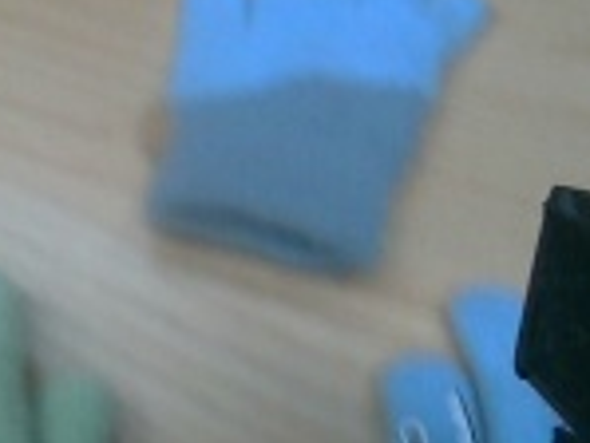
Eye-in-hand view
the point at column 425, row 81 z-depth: 250 millimetres
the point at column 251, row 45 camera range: 255 millimetres
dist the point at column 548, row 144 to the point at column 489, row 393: 85 millimetres
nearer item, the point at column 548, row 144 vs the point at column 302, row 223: the point at column 302, row 223
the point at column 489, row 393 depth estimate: 202 millimetres
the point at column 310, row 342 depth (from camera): 212 millimetres
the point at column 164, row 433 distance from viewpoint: 194 millimetres
